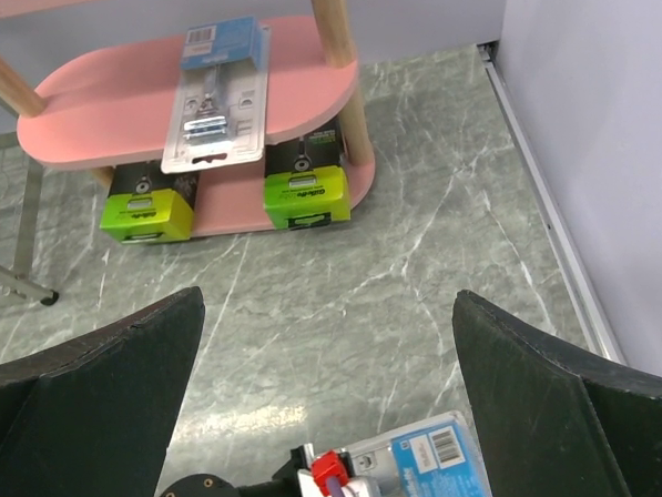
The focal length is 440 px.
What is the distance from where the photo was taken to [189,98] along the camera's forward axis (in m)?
0.464

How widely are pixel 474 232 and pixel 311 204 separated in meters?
0.209

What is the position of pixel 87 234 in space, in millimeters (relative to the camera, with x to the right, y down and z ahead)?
(-370, -21, 664)

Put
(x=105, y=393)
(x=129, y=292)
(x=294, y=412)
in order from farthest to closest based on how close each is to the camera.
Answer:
(x=129, y=292) → (x=294, y=412) → (x=105, y=393)

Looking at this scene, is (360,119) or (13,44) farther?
(13,44)

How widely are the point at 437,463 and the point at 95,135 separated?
480 millimetres

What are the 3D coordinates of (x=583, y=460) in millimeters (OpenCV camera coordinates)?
(40, 34, 67)

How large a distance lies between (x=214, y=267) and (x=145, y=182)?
0.144 metres

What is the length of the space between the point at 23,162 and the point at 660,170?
0.921 meters

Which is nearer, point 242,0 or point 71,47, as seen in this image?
point 242,0

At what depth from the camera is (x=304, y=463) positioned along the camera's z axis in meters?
0.331

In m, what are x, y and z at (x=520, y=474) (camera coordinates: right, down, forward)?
(0.040, 0.048, 0.091)

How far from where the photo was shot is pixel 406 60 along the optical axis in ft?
2.328

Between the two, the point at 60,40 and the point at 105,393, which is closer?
the point at 105,393

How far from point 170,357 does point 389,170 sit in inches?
20.74

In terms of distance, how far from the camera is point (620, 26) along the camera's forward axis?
0.392 meters

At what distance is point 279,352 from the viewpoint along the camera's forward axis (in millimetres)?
523

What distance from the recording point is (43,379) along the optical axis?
0.073m

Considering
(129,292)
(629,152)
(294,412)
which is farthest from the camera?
(129,292)

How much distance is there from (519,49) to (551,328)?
1.336 feet

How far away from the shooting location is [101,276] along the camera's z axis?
2.042ft

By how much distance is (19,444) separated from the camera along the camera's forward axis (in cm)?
6.7

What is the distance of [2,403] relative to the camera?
0.064m
